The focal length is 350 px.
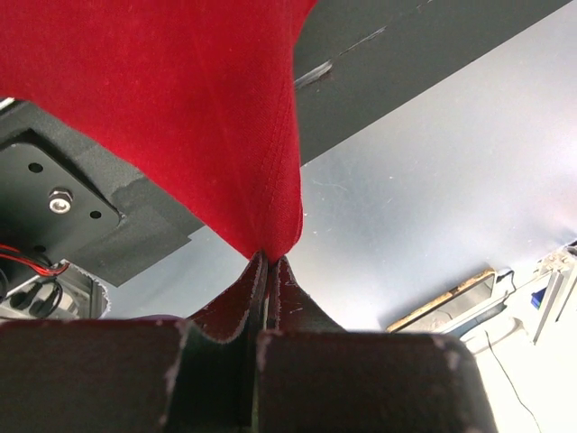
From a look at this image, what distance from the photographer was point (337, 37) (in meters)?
0.193

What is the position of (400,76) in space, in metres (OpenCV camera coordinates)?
(0.072, -0.090, 0.222)

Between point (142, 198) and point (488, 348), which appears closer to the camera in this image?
point (142, 198)

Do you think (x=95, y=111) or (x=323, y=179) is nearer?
(x=95, y=111)

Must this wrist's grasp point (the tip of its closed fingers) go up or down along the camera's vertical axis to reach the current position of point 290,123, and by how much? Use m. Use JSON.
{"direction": "up", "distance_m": 0.058}

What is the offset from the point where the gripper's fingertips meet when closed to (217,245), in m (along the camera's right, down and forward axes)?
(-0.046, 0.003, 0.115)

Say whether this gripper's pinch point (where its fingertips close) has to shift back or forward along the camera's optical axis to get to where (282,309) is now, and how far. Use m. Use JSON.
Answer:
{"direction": "back", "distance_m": 0.064}

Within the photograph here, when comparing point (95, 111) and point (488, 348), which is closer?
point (95, 111)

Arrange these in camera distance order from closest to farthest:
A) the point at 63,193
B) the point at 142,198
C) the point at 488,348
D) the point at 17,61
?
1. the point at 17,61
2. the point at 63,193
3. the point at 142,198
4. the point at 488,348

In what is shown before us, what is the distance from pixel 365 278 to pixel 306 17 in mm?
260

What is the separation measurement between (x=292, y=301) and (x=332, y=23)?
16.0 centimetres

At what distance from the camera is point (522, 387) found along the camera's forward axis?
80.3 cm

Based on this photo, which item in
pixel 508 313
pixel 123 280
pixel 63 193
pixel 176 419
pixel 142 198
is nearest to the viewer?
pixel 176 419

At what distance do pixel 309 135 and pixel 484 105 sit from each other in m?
0.144

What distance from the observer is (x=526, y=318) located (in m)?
0.766

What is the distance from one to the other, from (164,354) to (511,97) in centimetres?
32.1

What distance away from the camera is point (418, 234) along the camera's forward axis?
35.0cm

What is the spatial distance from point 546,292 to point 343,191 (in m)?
0.567

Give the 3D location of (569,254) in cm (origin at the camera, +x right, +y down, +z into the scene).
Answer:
(41.1, 5.2, 50.8)

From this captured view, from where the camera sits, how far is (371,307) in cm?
41.5

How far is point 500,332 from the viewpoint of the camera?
829 millimetres

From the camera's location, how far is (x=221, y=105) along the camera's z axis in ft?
0.516

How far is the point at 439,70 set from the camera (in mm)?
230

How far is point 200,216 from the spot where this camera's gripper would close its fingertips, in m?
0.047

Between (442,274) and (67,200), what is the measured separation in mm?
391

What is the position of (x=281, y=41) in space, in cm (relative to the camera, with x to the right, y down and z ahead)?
(-0.2, -7.5, 14.9)

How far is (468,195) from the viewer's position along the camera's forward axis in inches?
13.18
